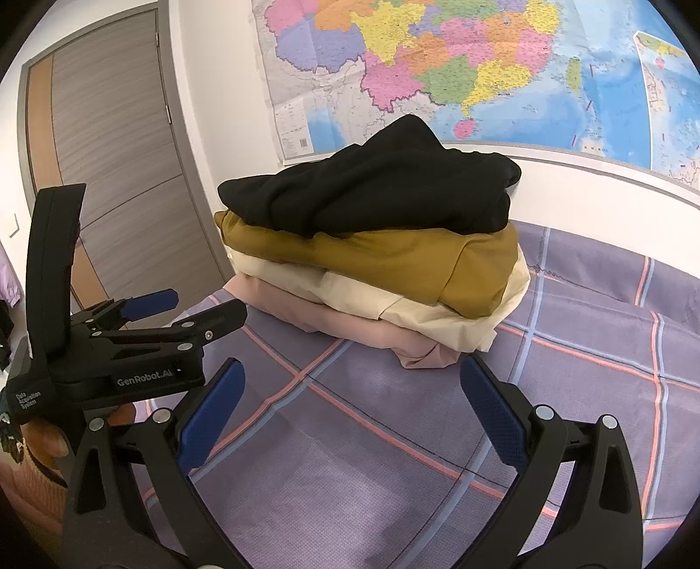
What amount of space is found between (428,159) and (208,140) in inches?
43.20

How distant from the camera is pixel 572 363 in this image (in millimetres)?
171

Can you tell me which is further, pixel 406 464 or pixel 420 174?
pixel 420 174

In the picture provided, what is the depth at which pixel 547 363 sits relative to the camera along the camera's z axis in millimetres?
183

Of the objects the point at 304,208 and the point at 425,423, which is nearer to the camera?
the point at 425,423

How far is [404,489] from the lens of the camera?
0.138 m

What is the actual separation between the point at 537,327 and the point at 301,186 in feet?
0.880

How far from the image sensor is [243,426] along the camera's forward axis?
0.202m

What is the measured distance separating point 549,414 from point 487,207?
0.162 m

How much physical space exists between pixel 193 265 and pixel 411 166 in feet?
4.116

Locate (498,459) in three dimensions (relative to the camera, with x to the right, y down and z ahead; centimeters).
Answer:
(10.1, 11.8, 13.4)

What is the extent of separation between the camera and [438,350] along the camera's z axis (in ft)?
0.667

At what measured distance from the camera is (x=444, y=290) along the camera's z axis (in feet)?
0.616

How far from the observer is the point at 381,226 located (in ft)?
0.689

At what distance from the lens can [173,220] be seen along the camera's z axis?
1.025m

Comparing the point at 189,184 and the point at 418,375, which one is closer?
the point at 418,375

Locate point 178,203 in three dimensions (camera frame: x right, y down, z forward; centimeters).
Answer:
(-79.7, -37.9, 101.7)

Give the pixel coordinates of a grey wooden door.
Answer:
(123,184)
